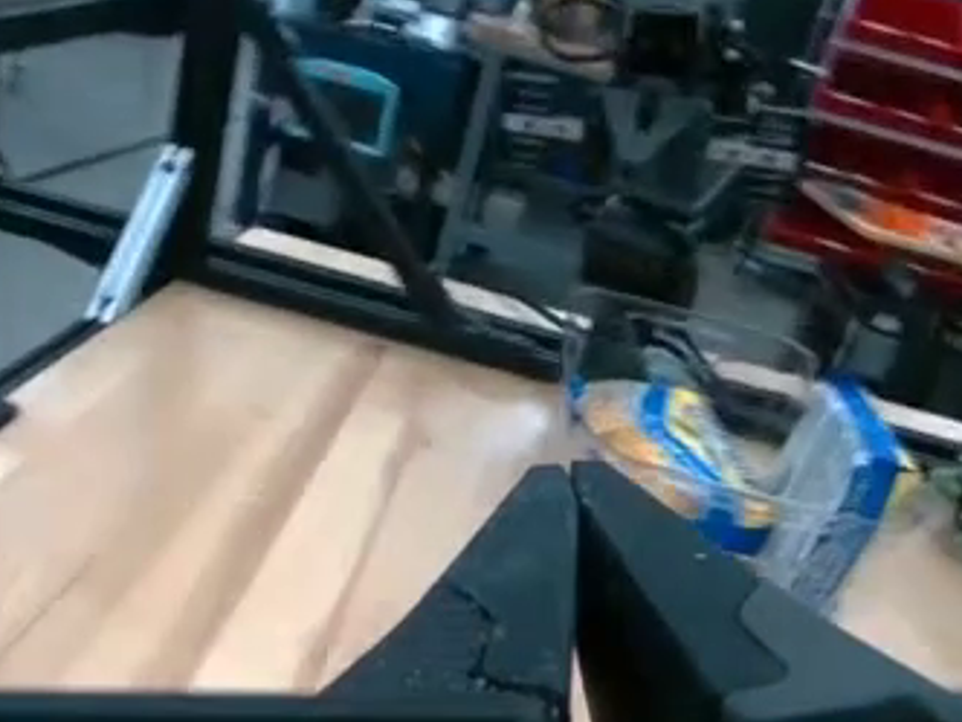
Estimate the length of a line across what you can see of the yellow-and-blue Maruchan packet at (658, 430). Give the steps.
True size ≈ 13.2 cm
Opposite edges: (593, 381), (775, 519)
Size in pixels = √((775 - 593)² + (519 - 381)²) = 228 px
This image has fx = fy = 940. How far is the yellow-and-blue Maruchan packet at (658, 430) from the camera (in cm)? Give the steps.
Distance = focal length · true size / size in pixels = 940 · 13.2 / 228 = 54.4 cm
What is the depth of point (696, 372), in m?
0.704
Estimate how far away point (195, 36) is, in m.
0.685
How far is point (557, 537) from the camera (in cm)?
8.3
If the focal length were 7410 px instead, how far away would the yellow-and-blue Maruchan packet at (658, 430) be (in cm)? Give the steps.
Distance = focal length · true size / size in pixels = 7410 · 13.2 / 228 = 429.0 cm
